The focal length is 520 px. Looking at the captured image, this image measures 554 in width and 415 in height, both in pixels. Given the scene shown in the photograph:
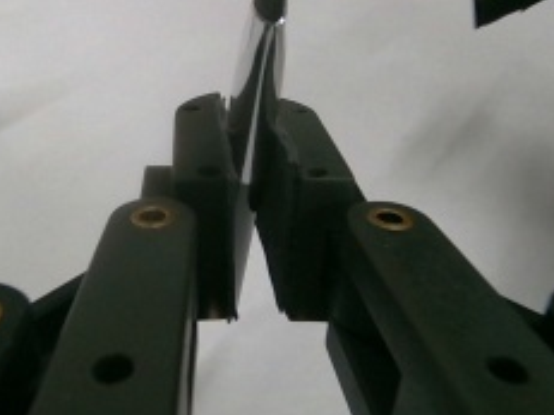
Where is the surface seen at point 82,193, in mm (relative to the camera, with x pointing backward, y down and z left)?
(-218, -6, 84)

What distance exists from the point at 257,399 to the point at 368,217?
0.456ft

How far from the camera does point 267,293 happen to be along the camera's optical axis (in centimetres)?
22.7

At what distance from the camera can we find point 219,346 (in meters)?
0.206

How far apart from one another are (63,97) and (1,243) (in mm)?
83

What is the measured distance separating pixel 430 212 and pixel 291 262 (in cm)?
21.1

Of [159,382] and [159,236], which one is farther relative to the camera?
[159,236]

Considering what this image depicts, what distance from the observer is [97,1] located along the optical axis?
28.4cm

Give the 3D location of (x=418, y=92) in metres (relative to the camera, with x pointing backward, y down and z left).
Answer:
(-0.344, -0.074, -0.089)

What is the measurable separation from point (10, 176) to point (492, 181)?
0.866 ft

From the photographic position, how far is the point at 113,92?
25.3cm

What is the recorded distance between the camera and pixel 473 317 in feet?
0.214

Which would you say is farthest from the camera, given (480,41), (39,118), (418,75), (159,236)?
(480,41)

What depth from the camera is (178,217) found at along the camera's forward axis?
0.264 ft

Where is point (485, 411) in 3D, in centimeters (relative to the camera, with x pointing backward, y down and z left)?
(-5.3, 1.9, -2.0)

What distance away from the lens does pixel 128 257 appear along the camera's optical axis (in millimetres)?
70

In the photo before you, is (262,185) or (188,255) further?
(262,185)

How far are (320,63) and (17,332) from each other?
11.42 inches

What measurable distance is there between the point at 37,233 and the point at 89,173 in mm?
37

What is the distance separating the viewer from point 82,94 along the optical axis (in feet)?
0.806

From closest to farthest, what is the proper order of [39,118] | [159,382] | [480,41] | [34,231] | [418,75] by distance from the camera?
[159,382] < [34,231] < [39,118] < [418,75] < [480,41]

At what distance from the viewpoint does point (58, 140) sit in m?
0.227

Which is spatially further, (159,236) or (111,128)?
(111,128)
